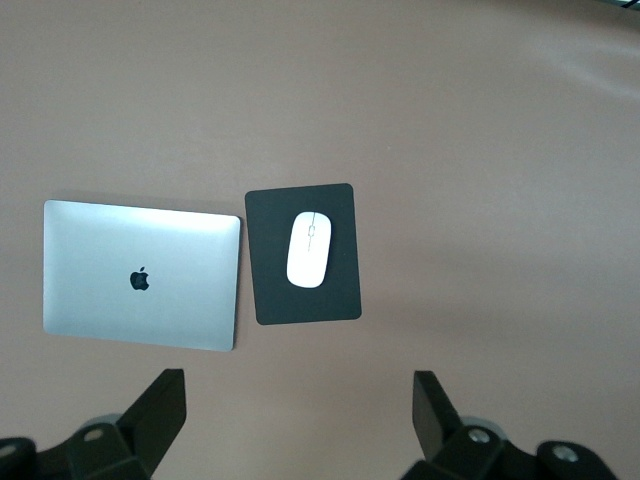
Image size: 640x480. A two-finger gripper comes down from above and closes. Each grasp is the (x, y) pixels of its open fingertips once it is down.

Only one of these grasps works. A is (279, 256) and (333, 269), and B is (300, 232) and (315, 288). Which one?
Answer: A

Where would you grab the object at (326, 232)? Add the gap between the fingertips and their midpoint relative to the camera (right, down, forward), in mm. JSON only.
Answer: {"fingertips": [[282, 247], [334, 251]], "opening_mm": 80, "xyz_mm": [-22, 8, 588]}

